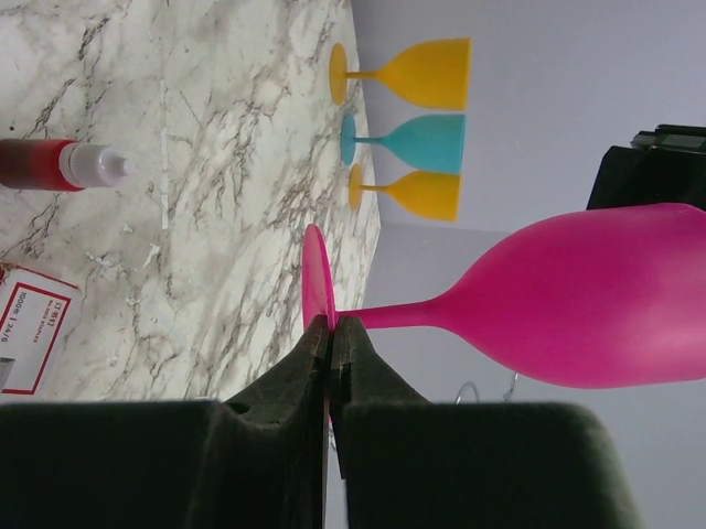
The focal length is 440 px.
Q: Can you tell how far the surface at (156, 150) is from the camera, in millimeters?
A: About 260 mm from the camera.
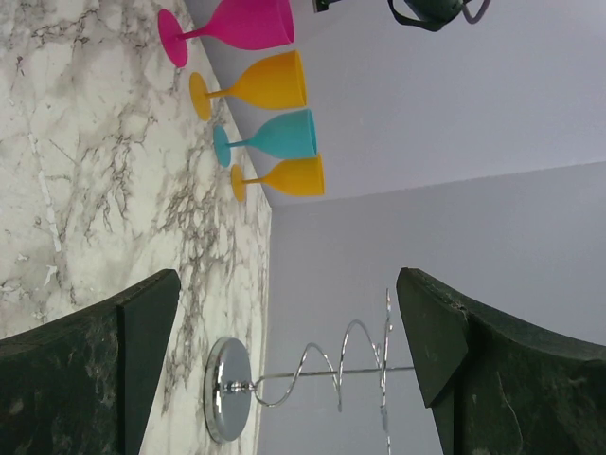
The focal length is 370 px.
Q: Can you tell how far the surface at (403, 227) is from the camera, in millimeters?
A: About 919 mm from the camera.
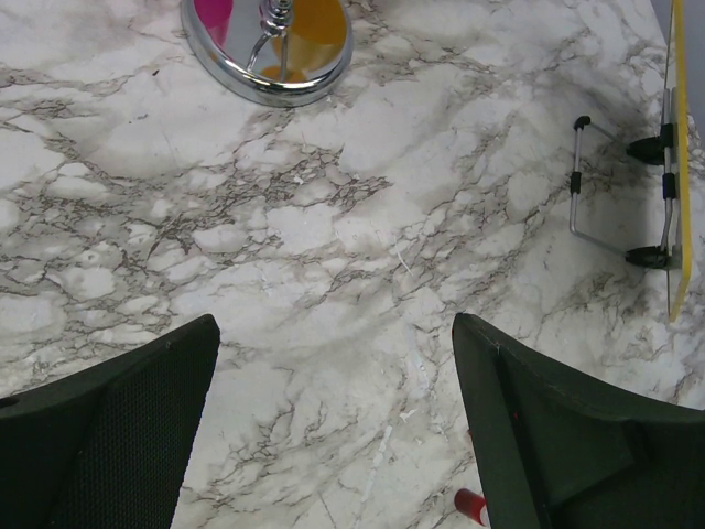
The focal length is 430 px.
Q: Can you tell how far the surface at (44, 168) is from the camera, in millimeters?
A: About 293 mm from the camera.
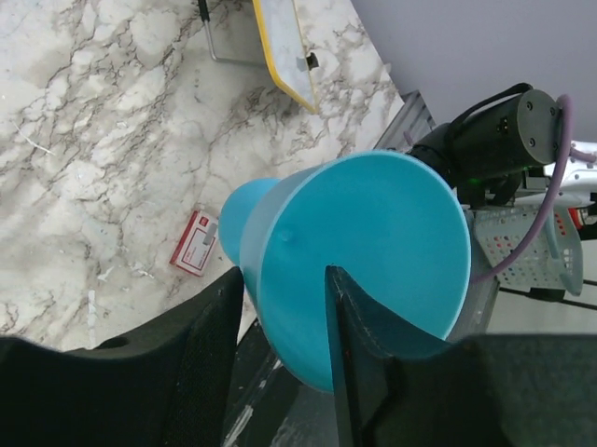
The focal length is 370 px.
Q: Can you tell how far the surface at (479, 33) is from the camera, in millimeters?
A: About 638 mm from the camera.
